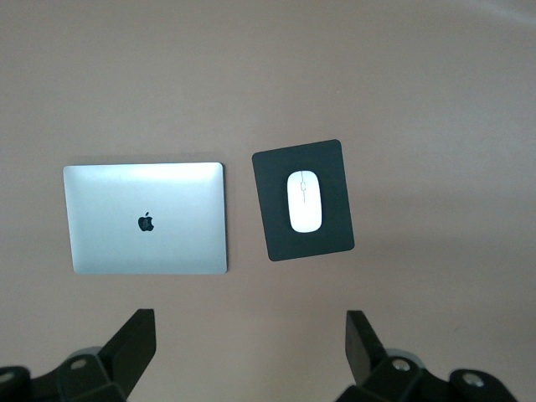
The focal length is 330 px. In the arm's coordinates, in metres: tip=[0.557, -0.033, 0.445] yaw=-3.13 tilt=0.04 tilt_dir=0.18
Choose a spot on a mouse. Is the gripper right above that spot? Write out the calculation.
Mouse: at (305, 201)
Going straight down, the gripper lands at: (274, 215)
Gap right in the image ~ 0.056 m
Gap up in the image ~ 0.027 m
Image right, in the arm's axes = (cos(yaw), sin(yaw)) = (cos(-3.13), sin(-3.13)) = (-1.000, -0.012)
Image up, in the arm's axes = (-sin(yaw), cos(yaw)) = (0.012, -1.000)
Move = gap right * image right + gap up * image up = 0.056 * (-1.000, -0.012) + 0.027 * (0.012, -1.000) = (-0.056, -0.028) m
Target = tip + move = (0.557, -0.033) + (-0.056, -0.028) = (0.501, -0.061) m
Distance to move = sqrt((-0.056)**2 + (-0.028)**2) = 0.063 m
Lined up (within 0.02 m)? 0.063 >= 0.02, so no
